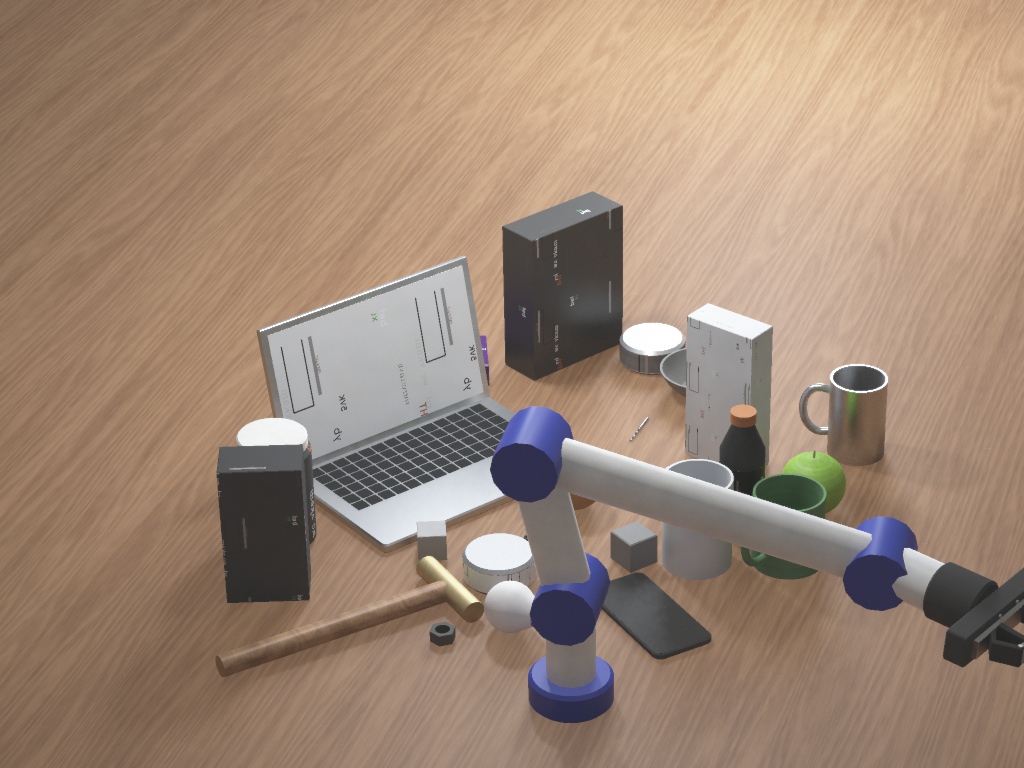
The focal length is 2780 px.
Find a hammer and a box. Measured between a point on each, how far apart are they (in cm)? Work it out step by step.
Hammer: at (359, 619), depth ≈ 308.1 cm
Box: at (725, 377), depth ≈ 332.3 cm
Offset in the image plane ≈ 50.2 cm
Depth offset = 332.3 − 308.1 = 24.2 cm
Total distance = √(offset in the image plane² + depth offset²) = √(50.2² + 24.2²) = 55.7 cm
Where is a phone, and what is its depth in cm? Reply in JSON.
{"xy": [653, 617], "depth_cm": 309.6}
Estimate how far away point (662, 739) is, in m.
2.913
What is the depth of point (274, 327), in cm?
331.7
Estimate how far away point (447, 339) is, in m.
3.472
